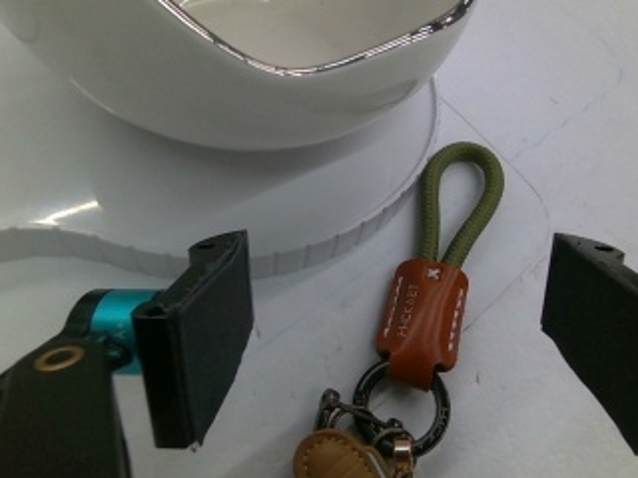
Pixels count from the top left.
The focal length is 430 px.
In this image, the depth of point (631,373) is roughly three inches.
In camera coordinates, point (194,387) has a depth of three inches.
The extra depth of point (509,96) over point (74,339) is five inches.
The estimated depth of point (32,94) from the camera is six inches.
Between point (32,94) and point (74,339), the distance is four inches.
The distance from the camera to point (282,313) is five inches.
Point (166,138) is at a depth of six inches.
